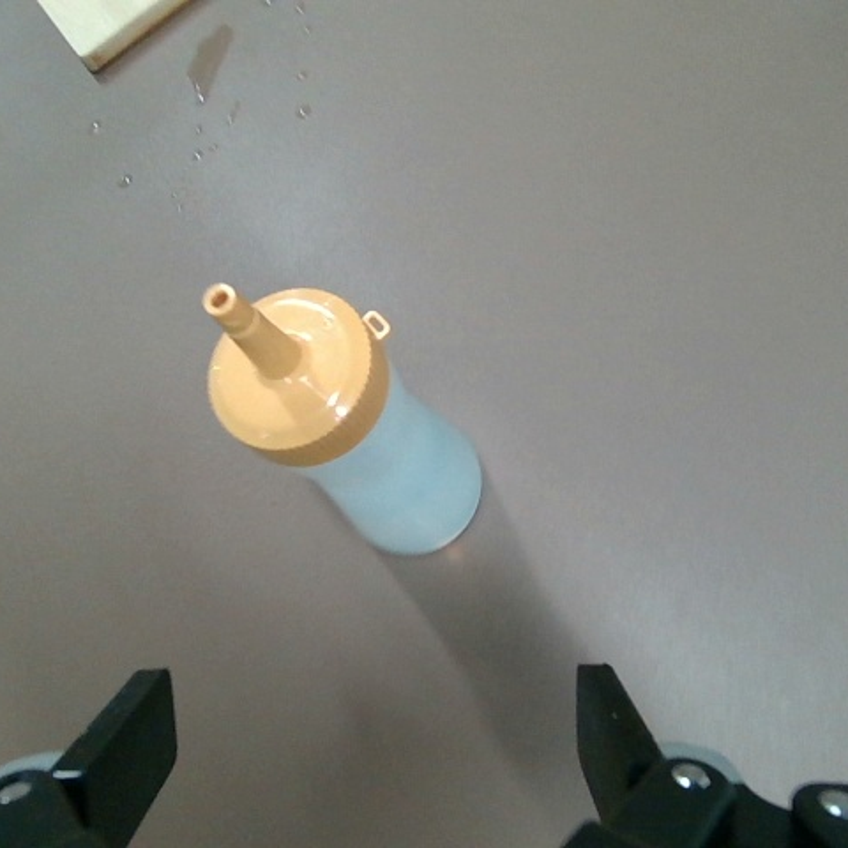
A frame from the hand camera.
the bottle at pixel (x=357, y=433) sideways correction (cm; count right as positive) ... -0.8
approach-axis distance from the gripper tips to the bottle at pixel (x=357, y=433) (cm) ... 5.0
wrist frame vert delta from the gripper's centerline to the bottle at pixel (x=357, y=433) (cm; use signs: + is up) ... 5.2
